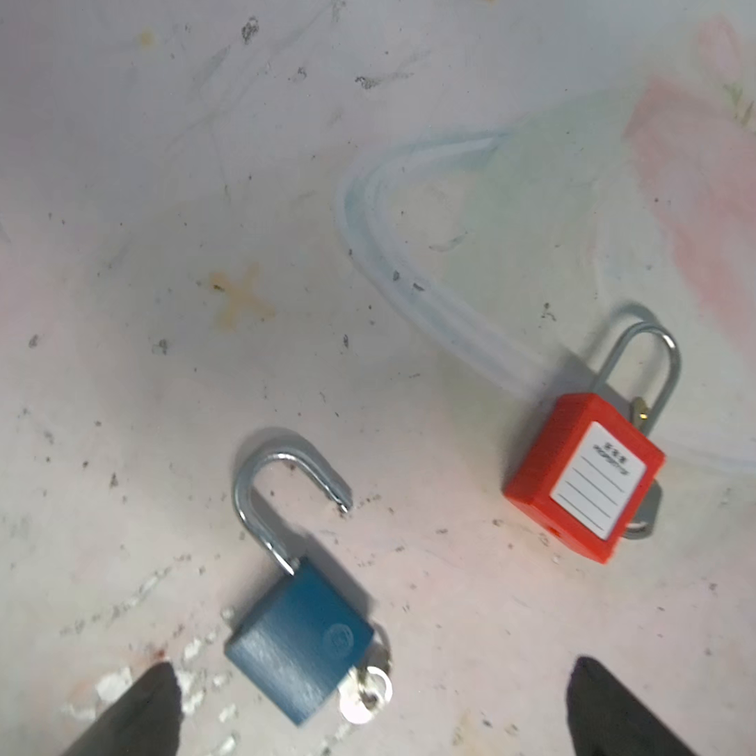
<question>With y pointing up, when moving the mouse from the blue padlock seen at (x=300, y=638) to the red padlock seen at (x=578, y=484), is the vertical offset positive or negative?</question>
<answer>Positive</answer>
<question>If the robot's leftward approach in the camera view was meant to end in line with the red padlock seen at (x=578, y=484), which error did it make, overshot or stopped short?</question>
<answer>Overshot</answer>
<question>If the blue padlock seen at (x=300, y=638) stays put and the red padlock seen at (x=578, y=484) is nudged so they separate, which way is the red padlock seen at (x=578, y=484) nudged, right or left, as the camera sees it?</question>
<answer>Right</answer>
